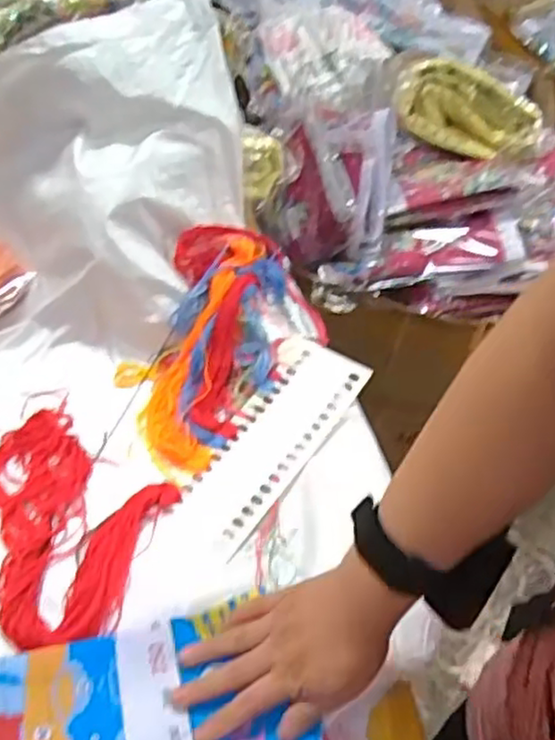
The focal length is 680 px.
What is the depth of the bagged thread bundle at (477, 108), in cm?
122.2
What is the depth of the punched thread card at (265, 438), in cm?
64.6
